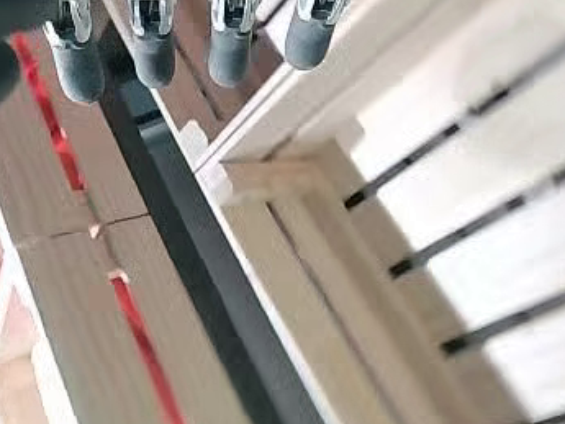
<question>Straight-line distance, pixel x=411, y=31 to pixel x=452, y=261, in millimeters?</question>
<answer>170 millimeters</answer>
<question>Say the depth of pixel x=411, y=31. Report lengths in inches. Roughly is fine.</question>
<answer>14 inches</answer>
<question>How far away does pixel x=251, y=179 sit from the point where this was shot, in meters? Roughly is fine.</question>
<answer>0.42 meters</answer>
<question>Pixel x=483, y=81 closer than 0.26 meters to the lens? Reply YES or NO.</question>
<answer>NO</answer>
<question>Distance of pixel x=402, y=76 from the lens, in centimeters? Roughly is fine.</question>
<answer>41 centimeters</answer>
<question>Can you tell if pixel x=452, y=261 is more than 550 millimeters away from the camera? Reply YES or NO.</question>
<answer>NO</answer>
